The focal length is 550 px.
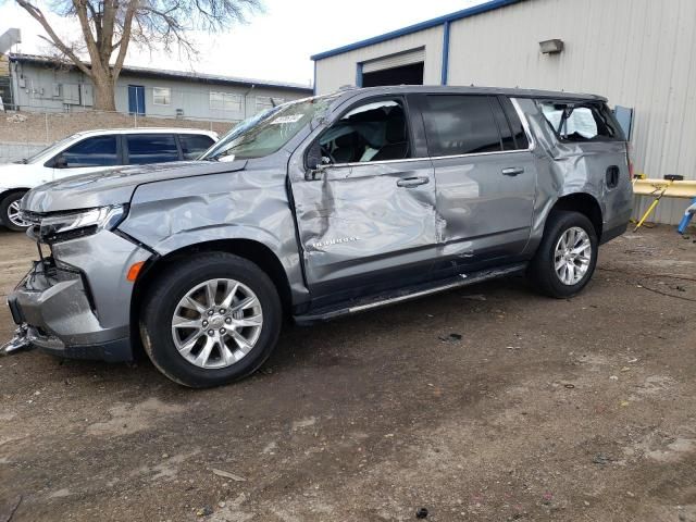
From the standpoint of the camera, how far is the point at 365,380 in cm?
367

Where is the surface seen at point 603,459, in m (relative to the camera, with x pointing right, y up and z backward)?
(1.26, -0.98, -2.73)

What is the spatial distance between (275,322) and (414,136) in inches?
69.4

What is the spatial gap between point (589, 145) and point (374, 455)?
395cm

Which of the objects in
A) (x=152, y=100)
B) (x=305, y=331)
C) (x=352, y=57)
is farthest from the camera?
(x=152, y=100)

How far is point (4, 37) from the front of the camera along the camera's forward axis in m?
6.12

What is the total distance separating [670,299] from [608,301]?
2.14 ft

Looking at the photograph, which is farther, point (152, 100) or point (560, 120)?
point (152, 100)

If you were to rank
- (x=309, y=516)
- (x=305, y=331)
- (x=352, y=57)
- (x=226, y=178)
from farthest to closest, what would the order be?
(x=352, y=57) → (x=305, y=331) → (x=226, y=178) → (x=309, y=516)

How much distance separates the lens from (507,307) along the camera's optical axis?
5.21 meters

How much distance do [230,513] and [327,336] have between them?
221cm

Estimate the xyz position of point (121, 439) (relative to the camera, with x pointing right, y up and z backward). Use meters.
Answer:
(-1.22, -0.96, -2.98)

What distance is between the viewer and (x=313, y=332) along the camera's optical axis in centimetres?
461

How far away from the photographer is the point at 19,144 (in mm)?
19359

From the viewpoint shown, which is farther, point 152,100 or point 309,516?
point 152,100

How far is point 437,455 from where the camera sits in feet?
9.14

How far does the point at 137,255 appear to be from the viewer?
124 inches

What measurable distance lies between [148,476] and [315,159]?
2.16m

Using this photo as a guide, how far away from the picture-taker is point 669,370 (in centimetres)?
378

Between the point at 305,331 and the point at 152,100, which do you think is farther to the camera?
the point at 152,100

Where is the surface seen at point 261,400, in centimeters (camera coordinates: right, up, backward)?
(-53, -86, -340)

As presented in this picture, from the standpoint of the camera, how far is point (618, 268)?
6.75 metres

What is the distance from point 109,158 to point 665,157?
9.65 meters
